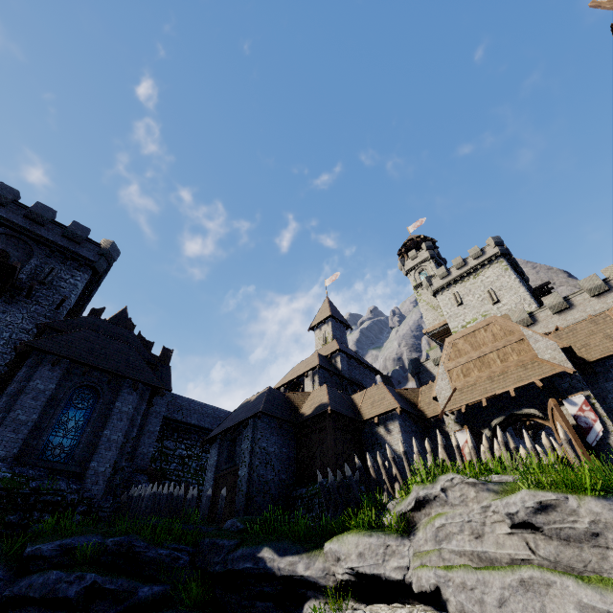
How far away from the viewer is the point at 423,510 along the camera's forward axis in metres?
8.50

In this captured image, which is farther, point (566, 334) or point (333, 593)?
point (566, 334)

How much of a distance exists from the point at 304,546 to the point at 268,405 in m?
10.6

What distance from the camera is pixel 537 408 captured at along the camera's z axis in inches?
559

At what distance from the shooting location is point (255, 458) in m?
17.8

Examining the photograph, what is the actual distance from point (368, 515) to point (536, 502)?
18.2 ft

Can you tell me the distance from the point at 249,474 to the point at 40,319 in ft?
58.6

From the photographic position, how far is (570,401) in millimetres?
13148

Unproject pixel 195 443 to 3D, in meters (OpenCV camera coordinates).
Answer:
(-11.23, 13.96, 31.12)

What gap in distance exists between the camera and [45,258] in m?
23.5

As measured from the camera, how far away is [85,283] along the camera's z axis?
25.5 m

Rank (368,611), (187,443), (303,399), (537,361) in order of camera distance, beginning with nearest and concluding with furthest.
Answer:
(368,611), (537,361), (303,399), (187,443)

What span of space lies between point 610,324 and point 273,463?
20.2 meters

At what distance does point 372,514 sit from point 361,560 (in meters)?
2.21

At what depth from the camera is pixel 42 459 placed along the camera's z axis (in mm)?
13820

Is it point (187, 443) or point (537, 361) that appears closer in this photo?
point (537, 361)

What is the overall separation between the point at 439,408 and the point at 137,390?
17554 mm

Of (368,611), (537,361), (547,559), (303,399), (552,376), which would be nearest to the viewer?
(547,559)

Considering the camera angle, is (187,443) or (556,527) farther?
(187,443)

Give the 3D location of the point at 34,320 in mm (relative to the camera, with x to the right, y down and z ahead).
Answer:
(-18549, 949, 20938)

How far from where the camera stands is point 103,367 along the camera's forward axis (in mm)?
16828

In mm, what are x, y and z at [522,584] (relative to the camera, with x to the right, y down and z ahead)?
(4115, 5301, 5840)

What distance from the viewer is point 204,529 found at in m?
12.7
